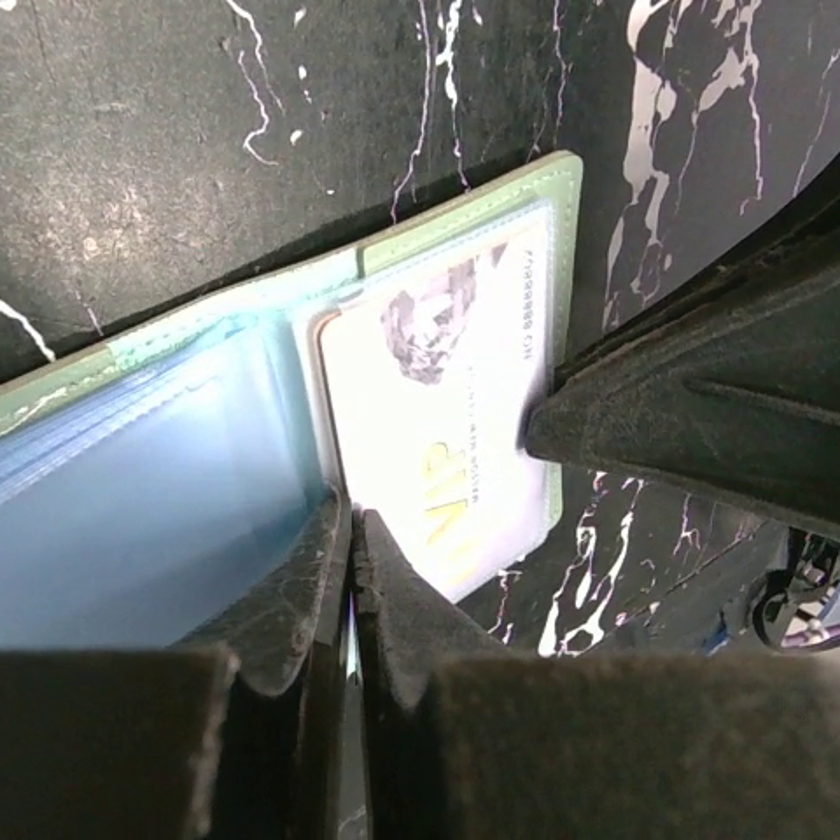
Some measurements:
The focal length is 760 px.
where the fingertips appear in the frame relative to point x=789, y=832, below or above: above
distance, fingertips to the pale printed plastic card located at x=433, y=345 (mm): 37
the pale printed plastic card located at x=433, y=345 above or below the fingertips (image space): above
